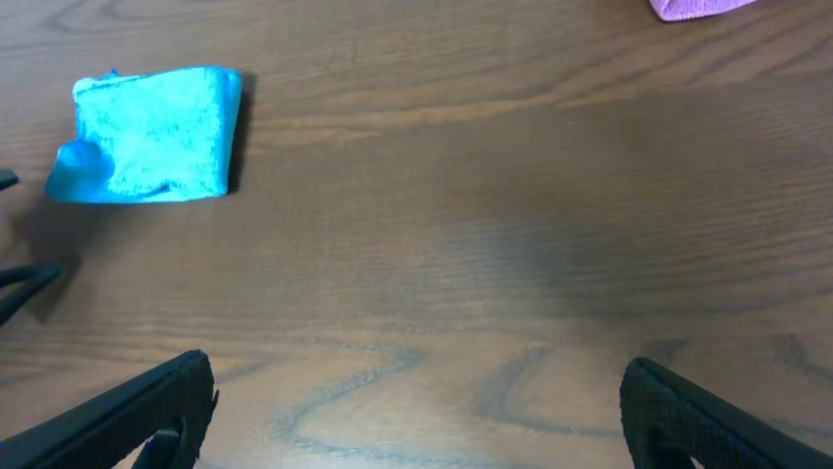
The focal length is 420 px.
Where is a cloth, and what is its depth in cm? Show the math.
Pixel: (149, 151)
Opposite edges: (143, 76), (143, 202)
Span in pixels = 202 − 76 = 126 px
Physical span ≈ 11.4 cm
Depth = focal length × physical span ÷ span in pixels = 420 × 11.4 ÷ 126 = 38.0 cm
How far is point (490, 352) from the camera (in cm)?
27.0
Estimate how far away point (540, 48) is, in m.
0.351
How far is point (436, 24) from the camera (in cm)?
38.6
